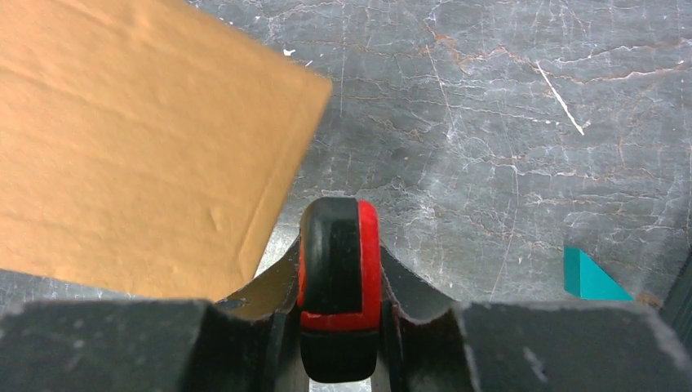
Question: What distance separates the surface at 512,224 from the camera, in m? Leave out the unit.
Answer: 0.281

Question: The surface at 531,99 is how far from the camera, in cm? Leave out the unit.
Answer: 28.3

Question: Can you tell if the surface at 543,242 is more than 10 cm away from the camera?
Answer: Yep

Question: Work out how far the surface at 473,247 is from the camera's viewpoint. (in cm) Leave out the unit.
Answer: 28.5

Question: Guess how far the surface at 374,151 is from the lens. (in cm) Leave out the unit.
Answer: 30.1

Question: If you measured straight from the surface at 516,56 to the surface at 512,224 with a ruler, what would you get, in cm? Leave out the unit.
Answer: 13.7

